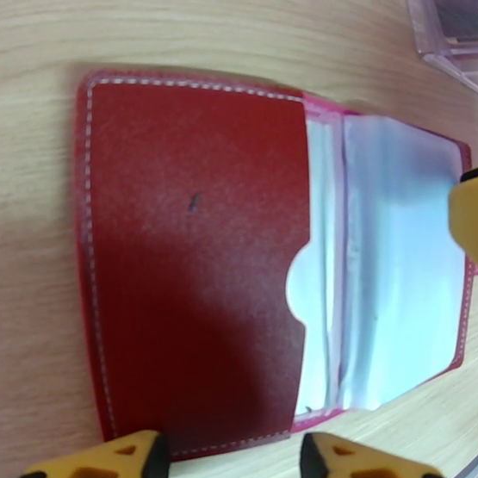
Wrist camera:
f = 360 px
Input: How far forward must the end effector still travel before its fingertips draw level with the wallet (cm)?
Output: 2.4
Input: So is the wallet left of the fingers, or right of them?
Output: right
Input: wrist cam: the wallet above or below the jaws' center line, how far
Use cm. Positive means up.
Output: 3.9
